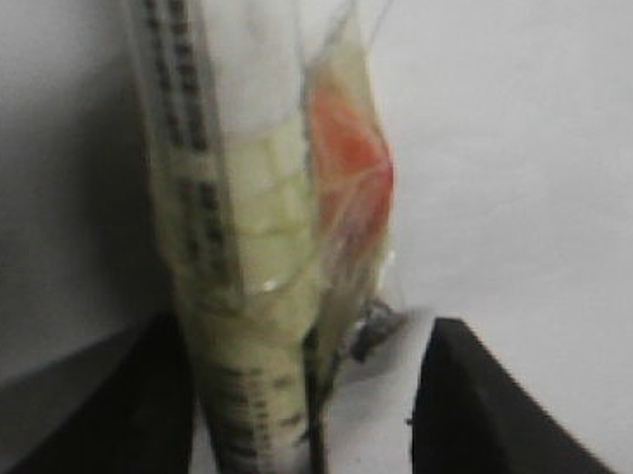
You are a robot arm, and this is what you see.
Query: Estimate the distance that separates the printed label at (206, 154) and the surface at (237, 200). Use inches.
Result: I get 0.2 inches.
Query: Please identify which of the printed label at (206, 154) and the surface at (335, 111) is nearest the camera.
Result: The nearer one is the printed label at (206, 154).
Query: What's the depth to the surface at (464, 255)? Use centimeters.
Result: About 13.1 centimeters.
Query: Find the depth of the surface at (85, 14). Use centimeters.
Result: It's roughly 8.7 centimeters from the lens.
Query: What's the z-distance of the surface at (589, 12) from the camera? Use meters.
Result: Approximately 0.106 meters.
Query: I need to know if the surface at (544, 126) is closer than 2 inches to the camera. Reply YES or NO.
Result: NO
